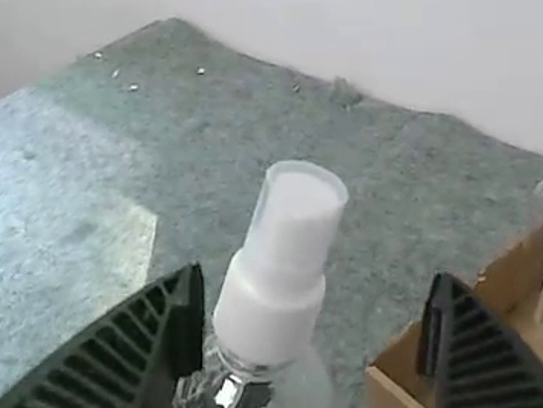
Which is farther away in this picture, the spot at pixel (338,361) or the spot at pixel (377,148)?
The spot at pixel (377,148).
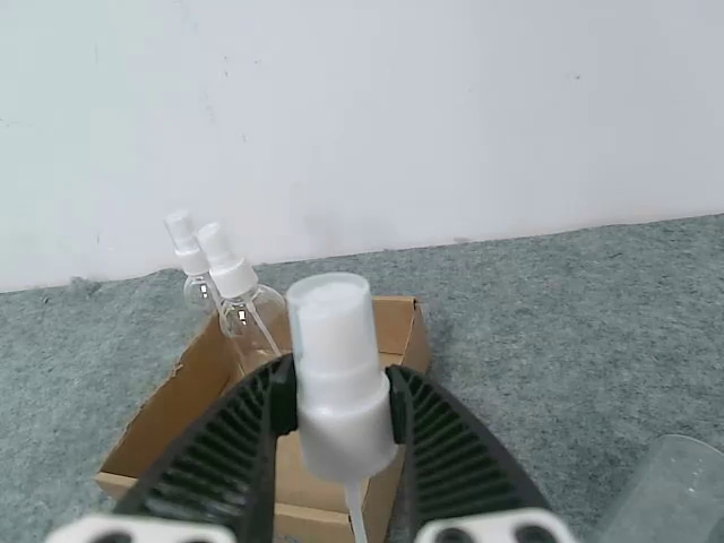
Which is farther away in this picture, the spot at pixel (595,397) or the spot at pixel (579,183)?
The spot at pixel (579,183).
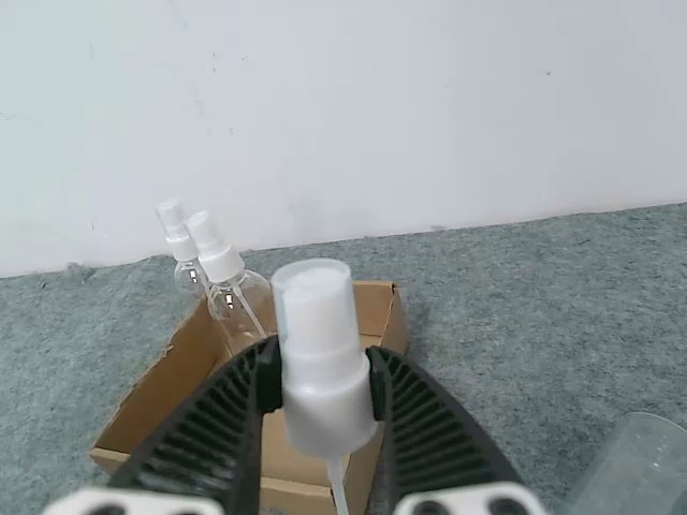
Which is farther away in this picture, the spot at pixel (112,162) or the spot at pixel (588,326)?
The spot at pixel (112,162).
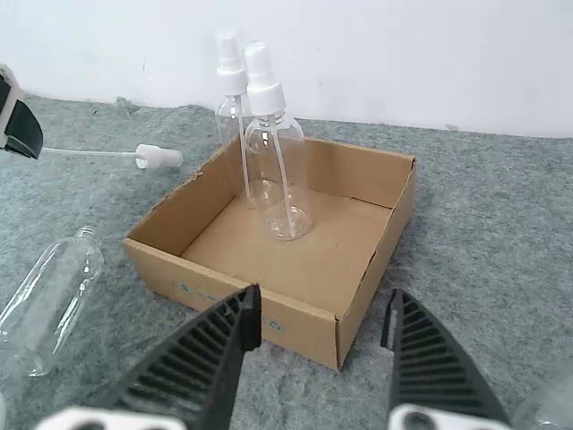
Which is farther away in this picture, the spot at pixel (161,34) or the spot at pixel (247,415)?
The spot at pixel (161,34).
